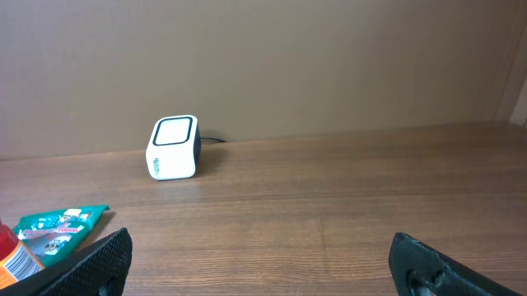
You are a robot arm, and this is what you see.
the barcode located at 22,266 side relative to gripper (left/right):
Left.
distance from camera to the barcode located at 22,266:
21.1 cm.
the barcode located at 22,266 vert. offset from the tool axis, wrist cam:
Down 10.3 cm.
